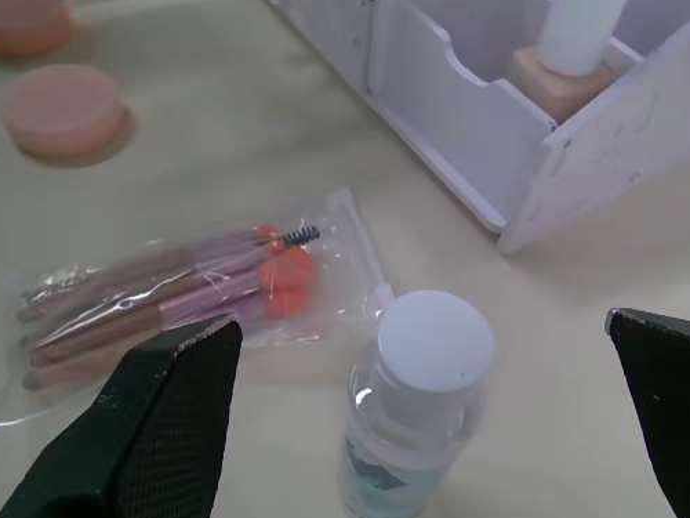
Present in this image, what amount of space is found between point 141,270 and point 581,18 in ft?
0.633

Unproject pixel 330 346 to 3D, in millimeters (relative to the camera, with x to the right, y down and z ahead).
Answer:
(-5, 34, 212)

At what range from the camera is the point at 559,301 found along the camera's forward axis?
23.1 centimetres

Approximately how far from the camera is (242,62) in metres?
0.323

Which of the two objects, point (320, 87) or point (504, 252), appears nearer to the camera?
point (504, 252)

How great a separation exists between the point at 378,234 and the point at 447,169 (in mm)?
48

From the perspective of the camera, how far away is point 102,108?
27.1 centimetres

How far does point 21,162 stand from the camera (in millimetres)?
266

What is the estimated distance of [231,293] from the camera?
220 millimetres

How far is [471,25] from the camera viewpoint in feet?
0.936

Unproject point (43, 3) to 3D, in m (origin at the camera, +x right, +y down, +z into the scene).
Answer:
(-0.171, -0.145, 0.322)

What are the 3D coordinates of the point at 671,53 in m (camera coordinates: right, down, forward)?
(0.120, -0.076, 0.193)

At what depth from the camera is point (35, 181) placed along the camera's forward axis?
0.258 metres

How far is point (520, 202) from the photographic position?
0.224m

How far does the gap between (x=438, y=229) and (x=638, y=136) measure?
0.097 m

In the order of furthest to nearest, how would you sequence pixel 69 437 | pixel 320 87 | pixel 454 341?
1. pixel 320 87
2. pixel 454 341
3. pixel 69 437

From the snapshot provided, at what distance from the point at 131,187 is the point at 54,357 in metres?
0.091

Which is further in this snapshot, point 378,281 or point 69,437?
point 378,281

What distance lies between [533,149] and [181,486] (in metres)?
0.184

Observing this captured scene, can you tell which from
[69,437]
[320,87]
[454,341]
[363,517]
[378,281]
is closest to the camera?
[69,437]

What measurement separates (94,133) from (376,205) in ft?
0.456

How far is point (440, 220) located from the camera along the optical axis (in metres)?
0.257
